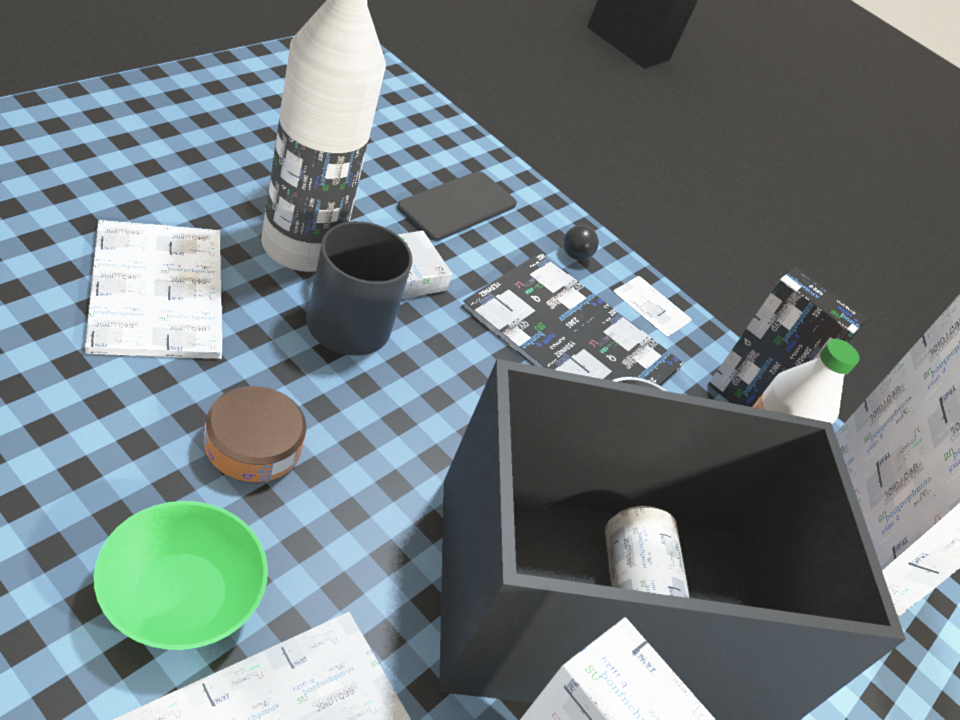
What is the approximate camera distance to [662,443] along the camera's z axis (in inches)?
31.86

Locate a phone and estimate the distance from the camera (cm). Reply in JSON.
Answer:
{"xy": [456, 205], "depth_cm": 113.3}

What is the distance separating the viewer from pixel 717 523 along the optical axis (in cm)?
90.1

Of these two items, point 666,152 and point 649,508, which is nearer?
point 649,508

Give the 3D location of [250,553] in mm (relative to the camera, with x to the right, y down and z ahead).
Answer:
(-179, 151, 730)

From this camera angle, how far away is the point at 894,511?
87.3 cm

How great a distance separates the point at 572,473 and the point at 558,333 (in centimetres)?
22.9

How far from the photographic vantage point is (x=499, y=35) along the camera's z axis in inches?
138.05

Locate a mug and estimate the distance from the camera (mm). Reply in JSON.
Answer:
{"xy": [354, 302], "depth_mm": 881}

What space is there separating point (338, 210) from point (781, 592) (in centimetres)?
55.5

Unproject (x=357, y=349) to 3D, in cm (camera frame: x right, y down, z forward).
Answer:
(-12.1, -1.0, 92.9)

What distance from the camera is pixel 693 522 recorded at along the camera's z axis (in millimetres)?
899

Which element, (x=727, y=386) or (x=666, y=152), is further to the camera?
(x=666, y=152)

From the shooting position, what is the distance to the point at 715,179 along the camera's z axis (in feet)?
10.63

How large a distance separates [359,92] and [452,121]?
435 millimetres

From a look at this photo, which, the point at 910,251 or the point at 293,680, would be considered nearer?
the point at 293,680

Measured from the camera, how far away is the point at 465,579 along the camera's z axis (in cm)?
70.9

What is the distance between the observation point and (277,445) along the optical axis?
2.604 ft

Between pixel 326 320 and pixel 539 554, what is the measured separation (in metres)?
0.30
